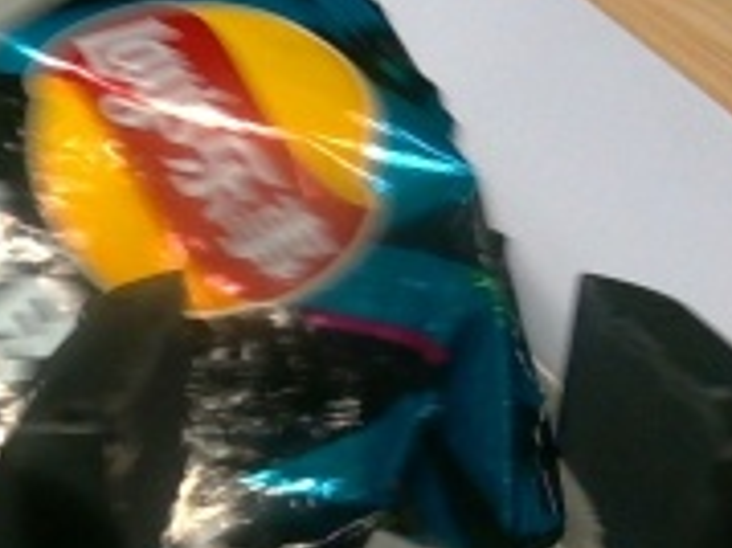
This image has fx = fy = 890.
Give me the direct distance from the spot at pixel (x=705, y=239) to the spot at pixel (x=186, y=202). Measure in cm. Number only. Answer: 21.0
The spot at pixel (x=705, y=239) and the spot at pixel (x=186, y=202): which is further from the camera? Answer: spot at pixel (x=705, y=239)
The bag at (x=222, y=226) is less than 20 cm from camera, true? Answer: Yes.
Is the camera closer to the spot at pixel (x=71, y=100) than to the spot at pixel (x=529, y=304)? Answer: Yes.
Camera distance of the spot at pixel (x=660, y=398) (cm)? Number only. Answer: 8.1
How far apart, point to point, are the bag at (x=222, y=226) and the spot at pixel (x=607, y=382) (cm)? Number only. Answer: 5.9
